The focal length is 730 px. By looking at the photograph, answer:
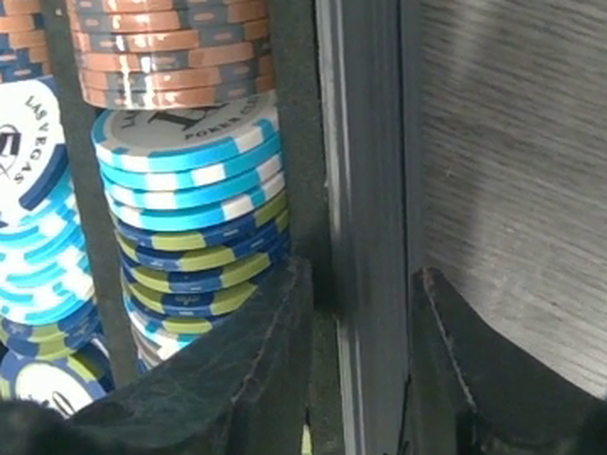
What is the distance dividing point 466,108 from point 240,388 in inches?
4.28

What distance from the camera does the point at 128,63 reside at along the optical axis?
12.7cm

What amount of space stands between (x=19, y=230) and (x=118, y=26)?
6.8 centimetres

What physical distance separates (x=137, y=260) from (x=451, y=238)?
8.0cm

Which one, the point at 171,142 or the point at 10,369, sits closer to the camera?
the point at 171,142

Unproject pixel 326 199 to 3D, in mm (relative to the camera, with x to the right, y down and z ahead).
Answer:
(5, -5, 137)

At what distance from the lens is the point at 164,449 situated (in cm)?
4.9

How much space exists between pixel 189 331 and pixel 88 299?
1.62 inches

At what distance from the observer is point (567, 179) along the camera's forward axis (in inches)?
6.57

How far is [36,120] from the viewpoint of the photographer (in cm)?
16.8

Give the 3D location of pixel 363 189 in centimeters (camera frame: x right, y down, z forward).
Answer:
(1.2, -0.7, 14.1)

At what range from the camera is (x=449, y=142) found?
6.97 inches

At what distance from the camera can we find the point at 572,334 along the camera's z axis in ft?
0.593

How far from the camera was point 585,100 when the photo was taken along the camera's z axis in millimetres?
158

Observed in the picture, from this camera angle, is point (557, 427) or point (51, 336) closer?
point (557, 427)

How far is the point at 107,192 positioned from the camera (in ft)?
0.479

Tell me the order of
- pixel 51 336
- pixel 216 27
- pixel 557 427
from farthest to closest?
1. pixel 51 336
2. pixel 216 27
3. pixel 557 427

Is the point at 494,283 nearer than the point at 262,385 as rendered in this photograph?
No

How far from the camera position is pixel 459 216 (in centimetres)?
18.3

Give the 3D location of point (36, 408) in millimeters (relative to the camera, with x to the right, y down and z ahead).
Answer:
(-14, 9, 40)

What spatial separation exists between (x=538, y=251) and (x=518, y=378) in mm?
98

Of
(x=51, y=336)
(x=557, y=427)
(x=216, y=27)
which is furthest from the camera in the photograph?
(x=51, y=336)

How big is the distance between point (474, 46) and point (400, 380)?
79 mm
